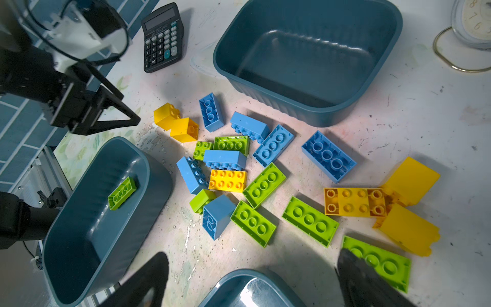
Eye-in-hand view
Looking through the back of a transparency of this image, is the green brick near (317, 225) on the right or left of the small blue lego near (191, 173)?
Left
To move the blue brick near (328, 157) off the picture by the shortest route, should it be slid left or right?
Right
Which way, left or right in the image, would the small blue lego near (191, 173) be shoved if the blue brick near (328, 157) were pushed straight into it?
Left
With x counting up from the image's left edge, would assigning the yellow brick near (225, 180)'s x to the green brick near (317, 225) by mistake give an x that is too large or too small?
Too small
